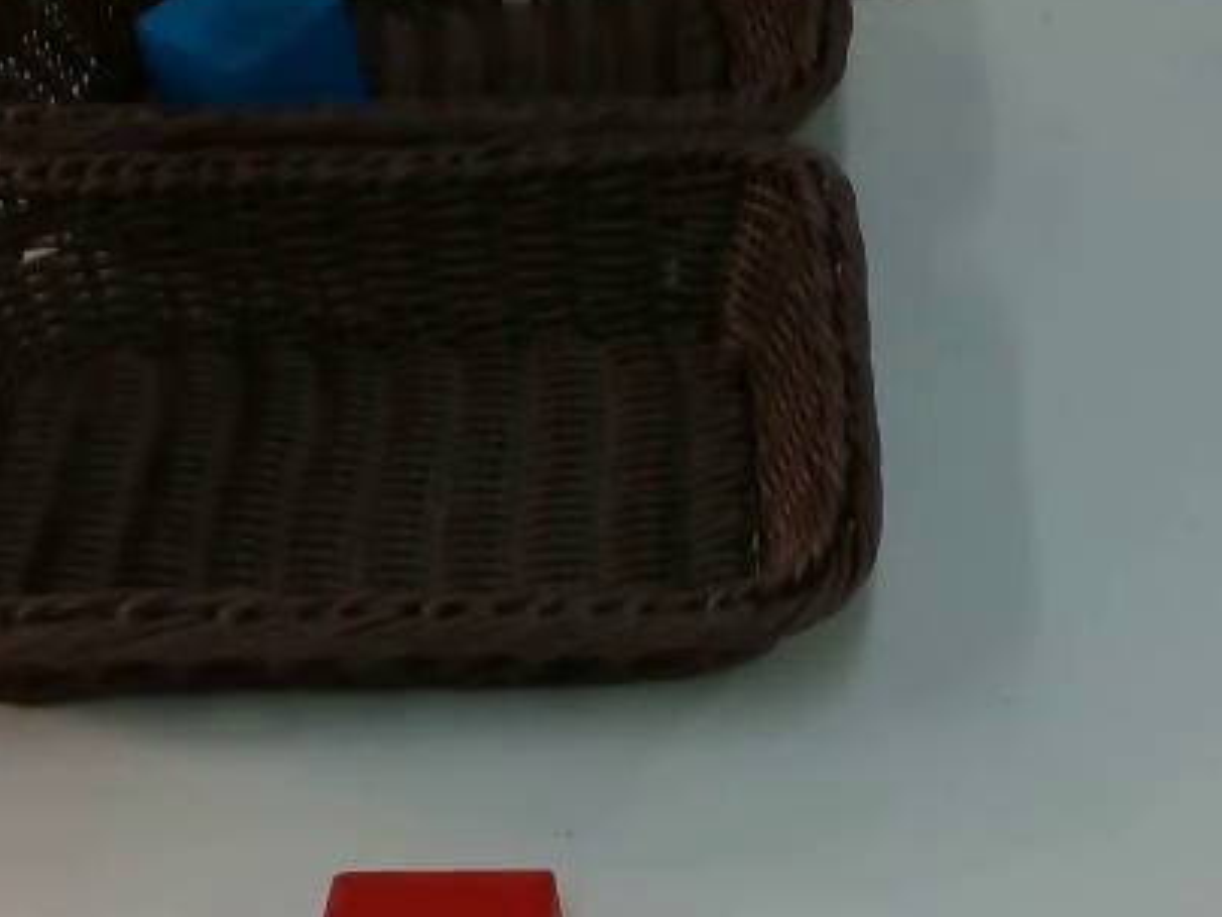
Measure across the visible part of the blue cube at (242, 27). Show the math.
True span: about 6.6 cm
Edge pixels: (140, 27), (352, 27)
Apparent span = 352 - 140 = 212 px
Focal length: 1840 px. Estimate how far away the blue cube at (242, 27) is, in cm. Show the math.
Depth = focal length * true span / apparent span = 1840 * 6.6 / 212 = 57.3 cm
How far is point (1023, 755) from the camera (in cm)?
47.6
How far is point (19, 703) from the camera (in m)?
0.496
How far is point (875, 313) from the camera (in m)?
0.592
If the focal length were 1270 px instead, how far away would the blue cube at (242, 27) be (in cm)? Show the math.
Depth = focal length * true span / apparent span = 1270 * 6.6 / 212 = 39.5 cm
